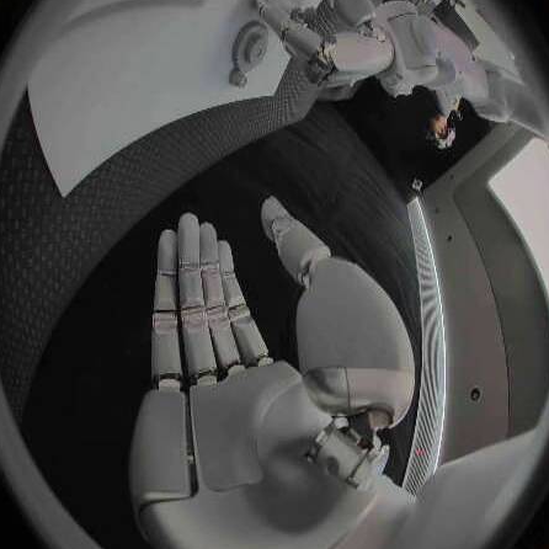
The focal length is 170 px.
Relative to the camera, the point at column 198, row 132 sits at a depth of 19.5 centimetres.
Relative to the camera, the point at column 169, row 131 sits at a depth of 14.7 centimetres.
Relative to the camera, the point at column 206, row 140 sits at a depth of 22.4 centimetres.
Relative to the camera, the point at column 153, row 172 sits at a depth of 16.8 centimetres.
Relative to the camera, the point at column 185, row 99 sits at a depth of 13.1 centimetres.
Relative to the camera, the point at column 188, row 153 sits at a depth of 20.8 centimetres.
